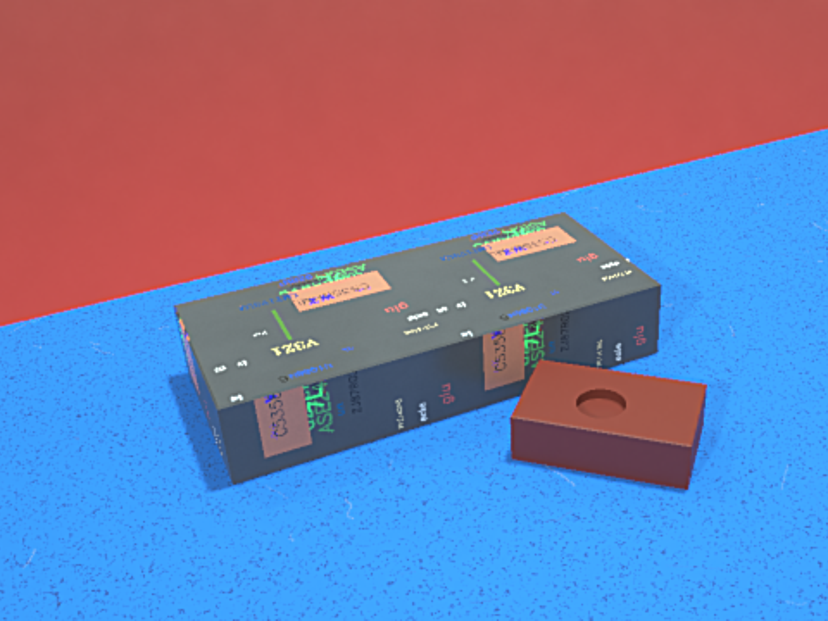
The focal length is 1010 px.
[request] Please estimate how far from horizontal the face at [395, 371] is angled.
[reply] 90°
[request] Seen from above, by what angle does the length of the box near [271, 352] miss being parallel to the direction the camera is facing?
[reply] 71°
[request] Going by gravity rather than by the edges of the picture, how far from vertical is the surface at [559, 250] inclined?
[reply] 90°
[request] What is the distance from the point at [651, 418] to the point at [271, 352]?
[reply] 5.6 inches
